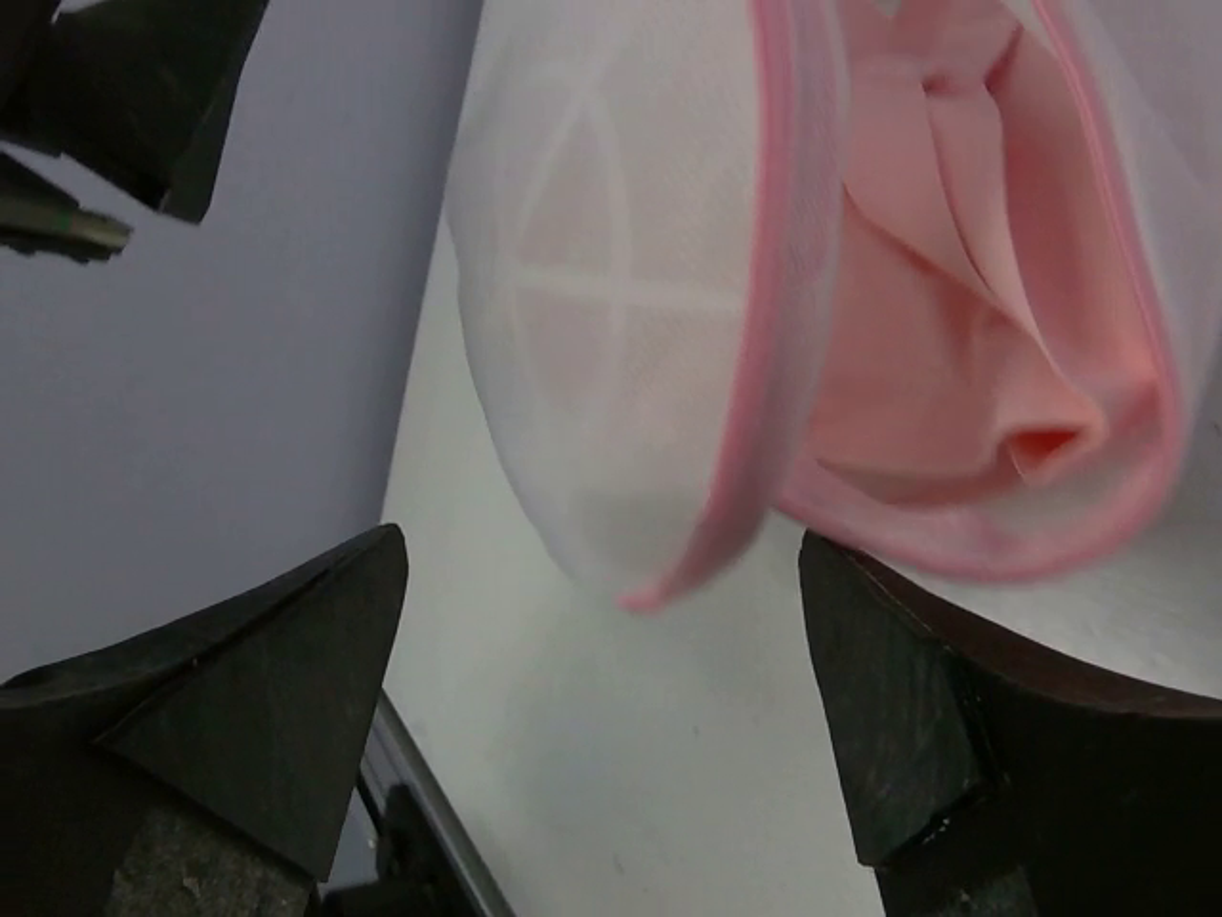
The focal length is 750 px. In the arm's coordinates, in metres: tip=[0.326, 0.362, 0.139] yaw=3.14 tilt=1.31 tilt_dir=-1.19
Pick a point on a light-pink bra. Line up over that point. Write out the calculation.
Light-pink bra: at (965, 306)
Going straight down, the gripper lands at: (928, 573)
Error right in the picture ≈ 0.018 m
Error up in the picture ≈ 0.075 m
Picture right, in the arm's axes = (cos(yaw), sin(yaw)) = (cos(3.14), sin(3.14)) = (-1.000, 0.002)
Picture up, in the arm's axes = (-sin(yaw), cos(yaw)) = (-0.002, -1.000)
Move = error right × picture right + error up × picture up = 0.018 × (-1.000, 0.002) + 0.075 × (-0.002, -1.000) = (-0.018, -0.075) m
Target = tip + move = (0.326, 0.362) + (-0.018, -0.075) = (0.308, 0.287) m
Distance to move = √((-0.018)² + (-0.075)²) = 0.077 m
Lined up to begin with (within 0.02 m)? 0.077 ≥ 0.02, so no
